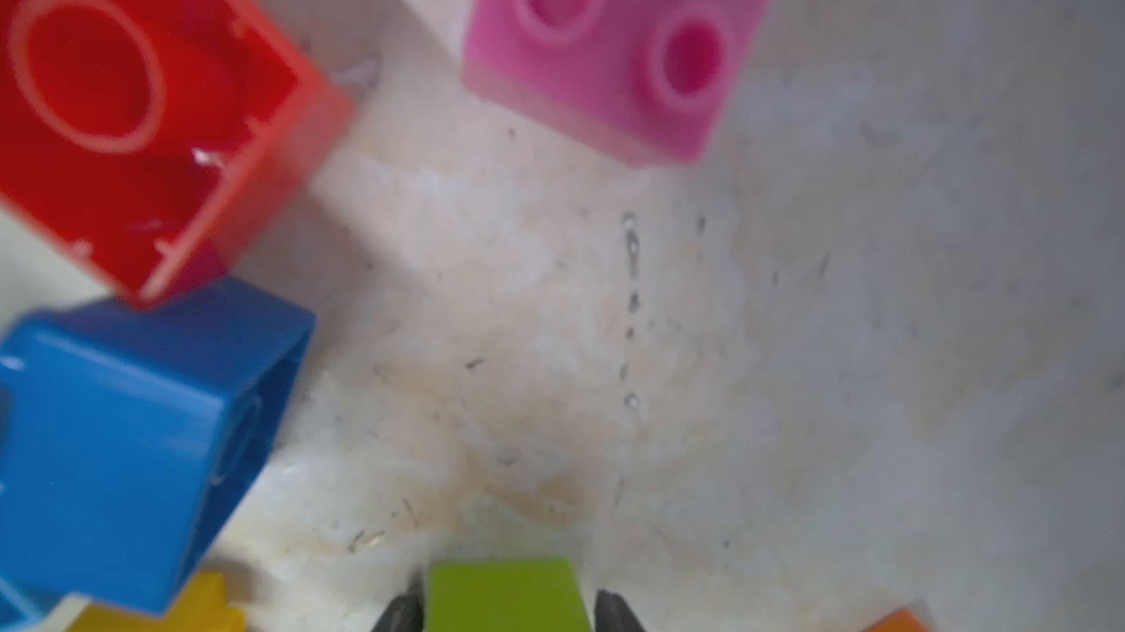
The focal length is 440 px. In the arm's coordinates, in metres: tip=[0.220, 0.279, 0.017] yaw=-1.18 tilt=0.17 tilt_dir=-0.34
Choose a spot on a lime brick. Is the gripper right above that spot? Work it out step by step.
Lime brick: at (506, 623)
Where the gripper would land: (513, 606)
Gap right in the image ≈ -0.002 m
Gap up in the image ≈ 0.009 m (measured in the arm's xy plane; from this camera angle, the point appears below the landing spot)
Image right, in the arm's axes = (cos(yaw), sin(yaw)) = (cos(-1.18), sin(-1.18)) = (0.381, -0.925)
Image up, in the arm's axes = (-sin(yaw), cos(yaw)) = (0.925, 0.381)
Move = gap right · image right + gap up · image up = -0.002 · (0.381, -0.925) + 0.009 · (0.925, 0.381) = (0.008, 0.005) m
Goal = tip + move = (0.220, 0.279) + (0.008, 0.005) = (0.228, 0.284) m
Distance to move = √(0.008² + 0.005²) = 0.009 m
Lined up (within 0.02 m)? 0.009 < 0.02, so yes
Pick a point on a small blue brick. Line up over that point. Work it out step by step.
Small blue brick: at (128, 441)
Where the gripper would land: (513, 606)
Gap right in the image ≈ -0.044 m
Gap up in the image ≈ 0.055 m
Image right, in the arm's axes = (cos(yaw), sin(yaw)) = (cos(-1.18), sin(-1.18)) = (0.381, -0.925)
Image up, in the arm's axes = (-sin(yaw), cos(yaw)) = (0.925, 0.381)
Move = gap right · image right + gap up · image up = -0.044 · (0.381, -0.925) + 0.055 · (0.925, 0.381) = (0.034, 0.062) m
Goal = tip + move = (0.220, 0.279) + (0.034, 0.062) = (0.254, 0.341) m
Distance to move = √(0.034² + 0.062²) = 0.071 m
Lined up already (within 0.02 m)? 0.071 ≥ 0.02, so no
